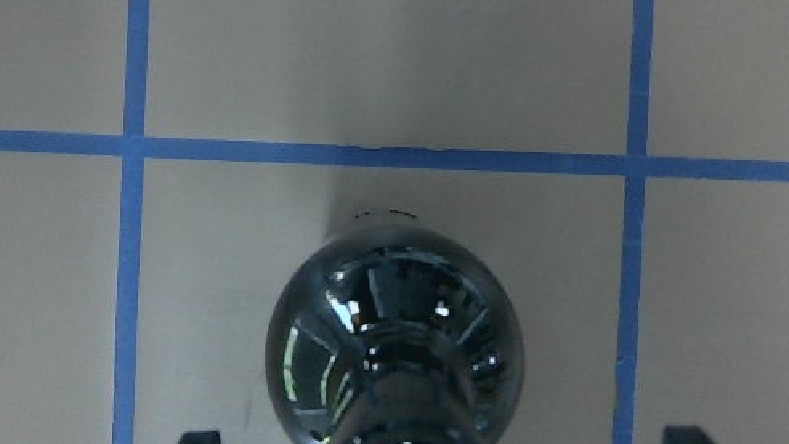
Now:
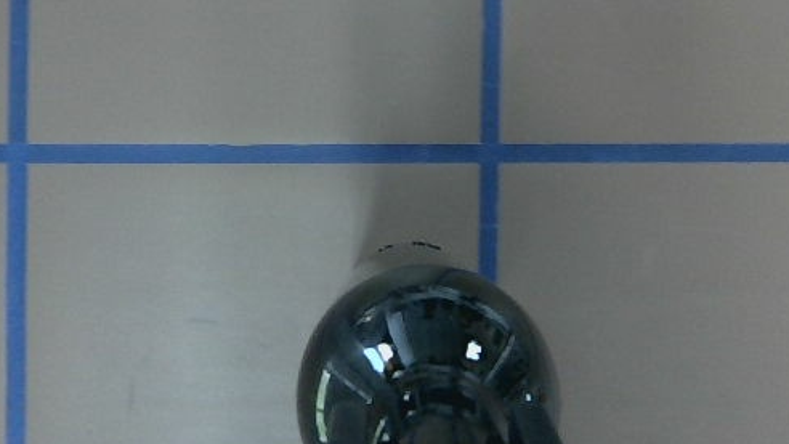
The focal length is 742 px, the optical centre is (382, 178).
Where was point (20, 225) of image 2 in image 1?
[134, 224]
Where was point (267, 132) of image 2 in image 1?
[400, 135]
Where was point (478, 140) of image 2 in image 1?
[624, 151]
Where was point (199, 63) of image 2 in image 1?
[332, 59]
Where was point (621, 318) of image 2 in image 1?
[767, 345]
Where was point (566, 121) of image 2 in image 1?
[718, 134]
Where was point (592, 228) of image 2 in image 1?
[741, 249]
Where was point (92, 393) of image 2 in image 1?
[204, 406]
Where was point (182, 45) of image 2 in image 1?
[314, 40]
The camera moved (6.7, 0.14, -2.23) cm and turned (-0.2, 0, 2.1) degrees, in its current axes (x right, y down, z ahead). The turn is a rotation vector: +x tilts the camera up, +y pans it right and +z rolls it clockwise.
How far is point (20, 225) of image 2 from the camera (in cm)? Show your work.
Match in image 1: (134, 224)
Lens distortion: small
With the camera's turn undone = (134, 224) rotated by (0.2, 0, -2.1) degrees = (136, 230)
Parallax in x = 136 - 20 = 116 px
Pixels from centre = 136 - 382 = -246 px
Depth = (focal length * move right - pixels from centre * move ahead) / parallax = (742 * 6.7 - (-246) * (-2.23)) / 116 = (4971.4 - 548.58) / 116 = 4422.82 / 116 = 38.1 cm
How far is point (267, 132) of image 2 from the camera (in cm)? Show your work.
Match in image 1: (400, 135)
Lens distortion: small
With the camera's turn undone = (400, 135) rotated by (0.2, 0, -2.1) degrees = (398, 132)
Parallax in x = 398 - 267 = 131 px
Pixels from centre = 398 - 382 = 16 px
Depth = (focal length * move right - pixels from centre * move ahead) / parallax = (742 * 6.7 - 16 * (-2.23)) / 131 = (4971.4 - (-35.68)) / 131 = 5007.08 / 131 = 38.2 cm
